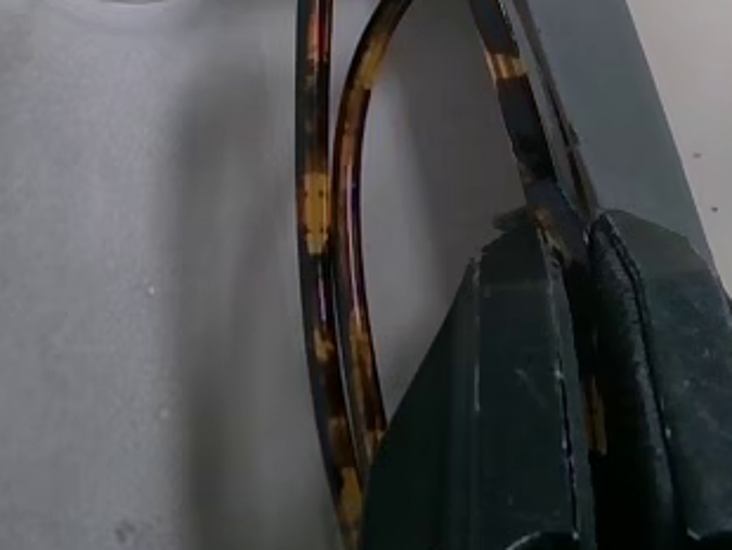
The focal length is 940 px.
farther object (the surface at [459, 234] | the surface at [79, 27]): the surface at [79, 27]
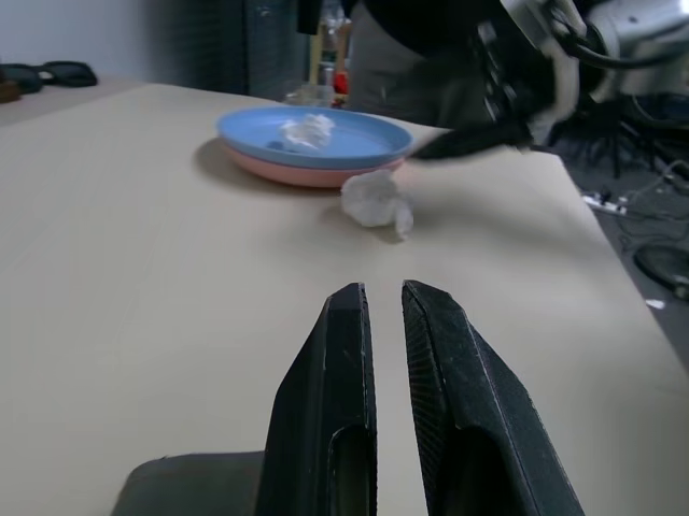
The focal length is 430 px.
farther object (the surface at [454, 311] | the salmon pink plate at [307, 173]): the salmon pink plate at [307, 173]
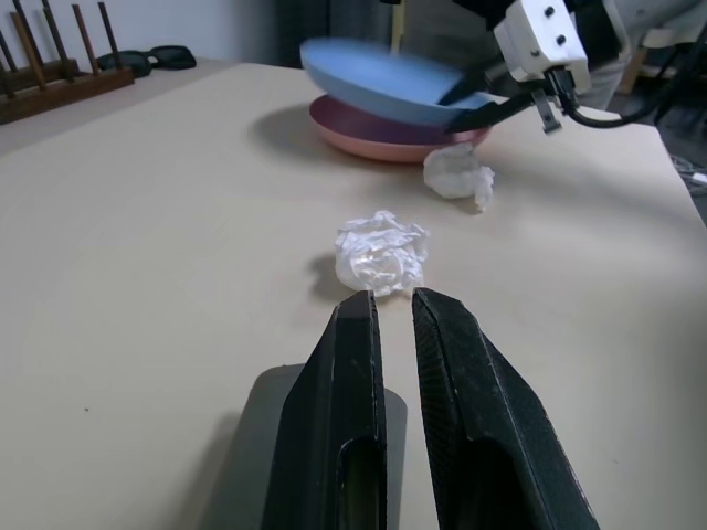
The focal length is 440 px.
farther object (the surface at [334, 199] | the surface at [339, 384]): the surface at [334, 199]
